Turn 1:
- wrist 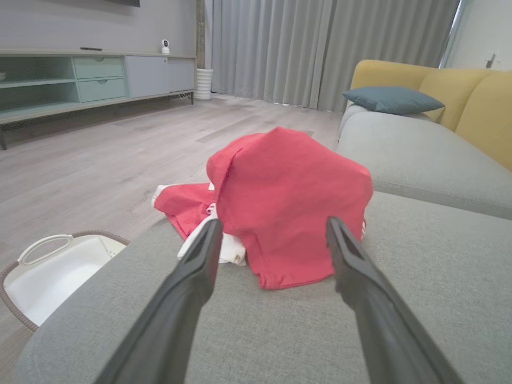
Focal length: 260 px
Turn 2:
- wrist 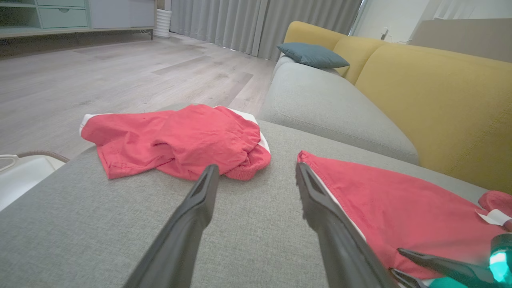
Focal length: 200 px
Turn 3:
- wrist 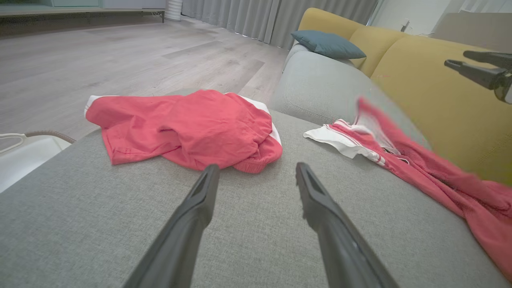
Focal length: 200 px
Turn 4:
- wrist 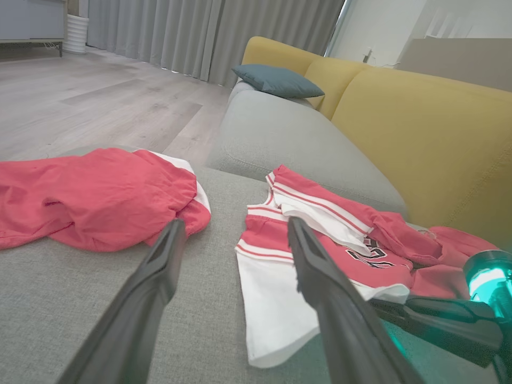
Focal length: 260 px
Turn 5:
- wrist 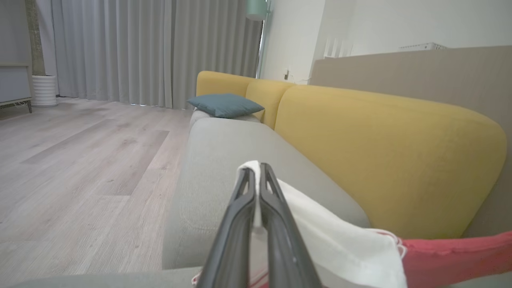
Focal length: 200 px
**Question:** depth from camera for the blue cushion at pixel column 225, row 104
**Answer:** I'd say 1.49 m.

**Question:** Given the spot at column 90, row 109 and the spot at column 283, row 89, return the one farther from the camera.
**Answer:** The spot at column 90, row 109, it's more distant.

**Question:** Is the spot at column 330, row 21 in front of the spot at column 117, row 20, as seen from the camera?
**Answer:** Yes

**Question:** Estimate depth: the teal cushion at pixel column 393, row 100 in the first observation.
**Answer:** I'd say 1.56 m.

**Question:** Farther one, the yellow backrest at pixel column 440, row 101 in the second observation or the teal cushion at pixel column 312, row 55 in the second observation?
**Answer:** the teal cushion

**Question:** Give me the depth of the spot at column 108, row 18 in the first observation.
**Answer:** I'd say 2.25 m.

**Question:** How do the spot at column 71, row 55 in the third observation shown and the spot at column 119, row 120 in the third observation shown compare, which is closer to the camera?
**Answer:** The spot at column 119, row 120 in the third observation shown.

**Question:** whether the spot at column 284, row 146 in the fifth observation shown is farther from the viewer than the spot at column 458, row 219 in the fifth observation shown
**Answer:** Yes

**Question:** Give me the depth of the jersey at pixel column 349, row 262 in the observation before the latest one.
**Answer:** About 0.31 m from the camera.

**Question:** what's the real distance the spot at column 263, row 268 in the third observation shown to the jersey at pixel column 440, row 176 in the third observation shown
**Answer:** Estimated: 0.38 m.

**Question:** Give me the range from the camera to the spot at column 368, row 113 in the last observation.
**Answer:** 0.67 m from the camera.

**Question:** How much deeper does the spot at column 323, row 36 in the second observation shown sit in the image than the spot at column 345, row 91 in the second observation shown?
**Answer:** 1.40 m, approximately.

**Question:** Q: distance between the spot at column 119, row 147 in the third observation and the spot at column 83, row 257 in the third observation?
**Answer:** My estimate is 0.13 m.

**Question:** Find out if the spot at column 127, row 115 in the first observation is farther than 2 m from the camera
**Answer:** Yes

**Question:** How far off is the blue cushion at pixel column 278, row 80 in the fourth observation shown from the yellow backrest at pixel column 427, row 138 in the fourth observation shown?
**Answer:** About 1.06 m apart.

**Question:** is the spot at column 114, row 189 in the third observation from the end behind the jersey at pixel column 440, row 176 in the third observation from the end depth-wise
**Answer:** No

